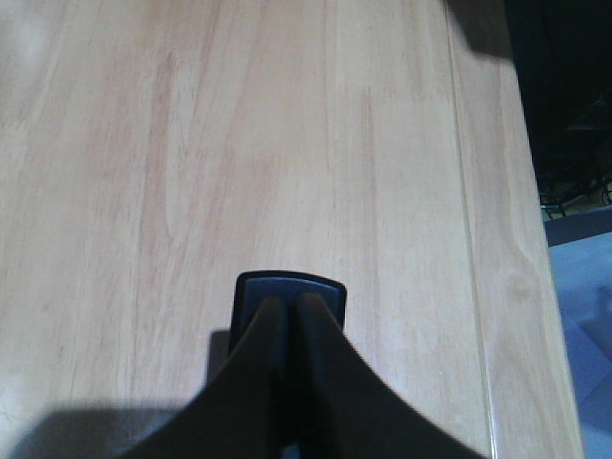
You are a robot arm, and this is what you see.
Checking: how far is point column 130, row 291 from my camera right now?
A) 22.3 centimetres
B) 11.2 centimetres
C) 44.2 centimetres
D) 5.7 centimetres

A

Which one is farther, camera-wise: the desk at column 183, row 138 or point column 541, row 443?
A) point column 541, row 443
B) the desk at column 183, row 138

B

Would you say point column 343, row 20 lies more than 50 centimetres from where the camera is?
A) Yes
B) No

B

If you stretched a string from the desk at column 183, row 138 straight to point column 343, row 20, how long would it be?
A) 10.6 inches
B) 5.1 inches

B

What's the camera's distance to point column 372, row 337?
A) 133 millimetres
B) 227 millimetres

B

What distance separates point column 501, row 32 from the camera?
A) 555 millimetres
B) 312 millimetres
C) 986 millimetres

B

